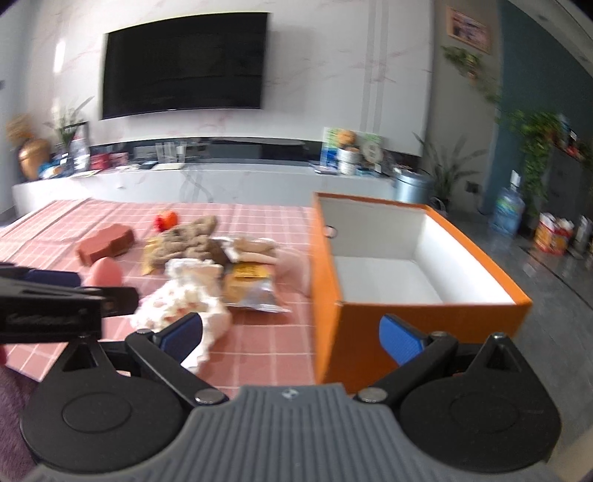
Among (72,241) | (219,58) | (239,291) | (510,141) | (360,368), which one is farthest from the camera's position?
(510,141)

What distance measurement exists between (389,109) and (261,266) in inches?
71.40

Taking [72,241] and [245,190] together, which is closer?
[72,241]

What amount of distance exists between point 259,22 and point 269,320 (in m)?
1.82

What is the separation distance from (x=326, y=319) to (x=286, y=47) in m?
1.89

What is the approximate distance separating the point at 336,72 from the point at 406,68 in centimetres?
53.5

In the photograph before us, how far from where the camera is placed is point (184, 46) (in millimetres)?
1349

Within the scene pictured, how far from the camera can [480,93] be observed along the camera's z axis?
161.0 centimetres

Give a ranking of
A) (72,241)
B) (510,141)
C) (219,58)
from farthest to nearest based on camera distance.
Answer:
(510,141) > (219,58) > (72,241)

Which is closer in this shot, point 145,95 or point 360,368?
point 360,368

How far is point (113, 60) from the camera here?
1317mm

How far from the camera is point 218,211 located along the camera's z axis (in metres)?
0.68

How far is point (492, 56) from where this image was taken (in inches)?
56.21

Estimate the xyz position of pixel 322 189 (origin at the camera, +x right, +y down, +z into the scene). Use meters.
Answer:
(0.192, -0.380, 1.709)

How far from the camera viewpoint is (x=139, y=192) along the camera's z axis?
163.3cm

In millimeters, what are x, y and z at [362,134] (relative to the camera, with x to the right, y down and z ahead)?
(491, -804, 1772)

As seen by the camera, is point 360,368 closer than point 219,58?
Yes

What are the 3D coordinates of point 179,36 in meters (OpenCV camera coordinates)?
(-0.737, -1.403, 1.306)

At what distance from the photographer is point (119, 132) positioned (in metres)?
1.68

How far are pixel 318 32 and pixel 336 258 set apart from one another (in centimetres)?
176.1

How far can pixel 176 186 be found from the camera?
5.370 feet

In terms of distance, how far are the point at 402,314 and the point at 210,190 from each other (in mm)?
1636

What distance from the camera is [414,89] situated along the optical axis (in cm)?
162.9
